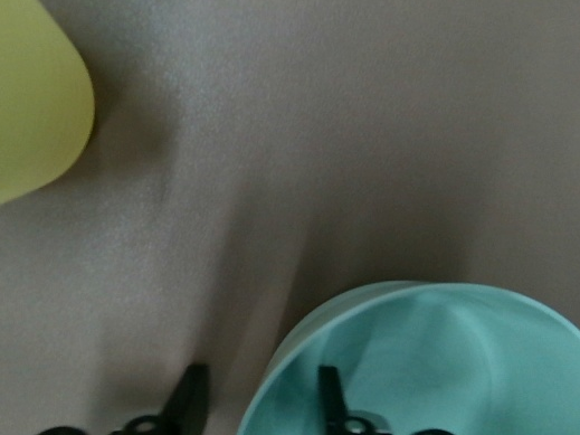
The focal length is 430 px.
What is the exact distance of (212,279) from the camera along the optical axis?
15.0cm

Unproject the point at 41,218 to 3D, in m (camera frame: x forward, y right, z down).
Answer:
(0.141, -0.081, 0.000)

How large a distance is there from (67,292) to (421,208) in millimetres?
126

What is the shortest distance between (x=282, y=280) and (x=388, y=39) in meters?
0.089

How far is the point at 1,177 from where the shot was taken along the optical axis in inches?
3.60

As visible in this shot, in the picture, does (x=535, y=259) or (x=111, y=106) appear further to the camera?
(x=535, y=259)

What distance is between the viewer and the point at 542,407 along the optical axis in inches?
5.65

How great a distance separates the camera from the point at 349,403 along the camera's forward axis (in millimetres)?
155

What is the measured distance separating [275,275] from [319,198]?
31mm

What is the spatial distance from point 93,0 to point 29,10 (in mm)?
50

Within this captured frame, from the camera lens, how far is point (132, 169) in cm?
14.2

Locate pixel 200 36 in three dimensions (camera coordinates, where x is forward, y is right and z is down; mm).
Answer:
(138, -28, -57)

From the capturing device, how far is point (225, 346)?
0.503ft

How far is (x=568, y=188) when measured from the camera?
158 mm

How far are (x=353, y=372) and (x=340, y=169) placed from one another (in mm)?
72

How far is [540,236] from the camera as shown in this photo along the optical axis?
160mm

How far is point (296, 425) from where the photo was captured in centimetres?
15.4

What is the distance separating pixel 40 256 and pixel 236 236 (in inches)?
2.56

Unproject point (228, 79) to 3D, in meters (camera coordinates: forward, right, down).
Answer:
(0.141, -0.020, -0.044)

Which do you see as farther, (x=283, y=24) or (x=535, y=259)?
(x=535, y=259)
